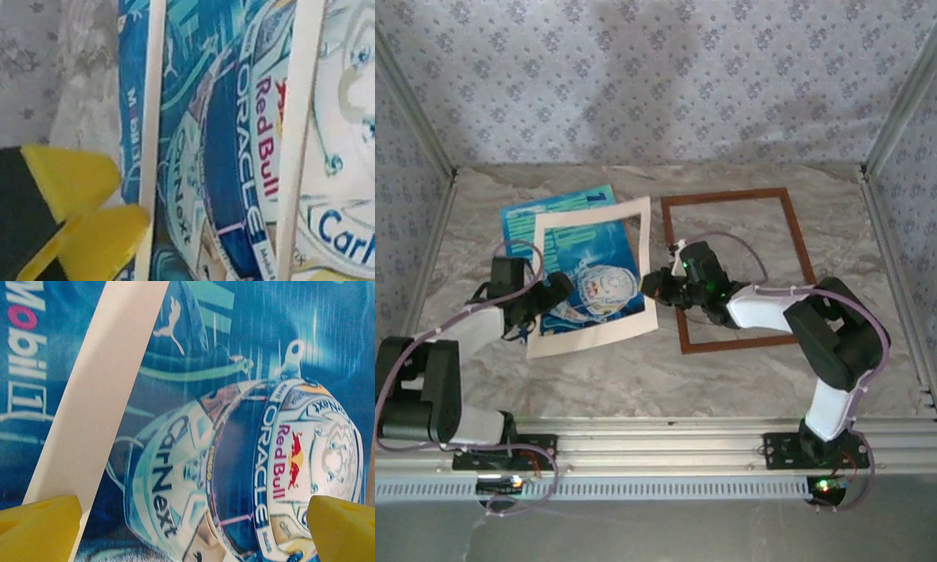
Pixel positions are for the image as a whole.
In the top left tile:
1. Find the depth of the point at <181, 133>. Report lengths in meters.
0.306 m
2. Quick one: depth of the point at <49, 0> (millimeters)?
632 mm
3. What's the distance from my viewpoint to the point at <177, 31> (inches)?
12.6 in
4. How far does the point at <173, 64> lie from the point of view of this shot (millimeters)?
323 mm
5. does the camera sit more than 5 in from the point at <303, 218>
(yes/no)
yes
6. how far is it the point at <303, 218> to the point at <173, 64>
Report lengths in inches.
5.8 in
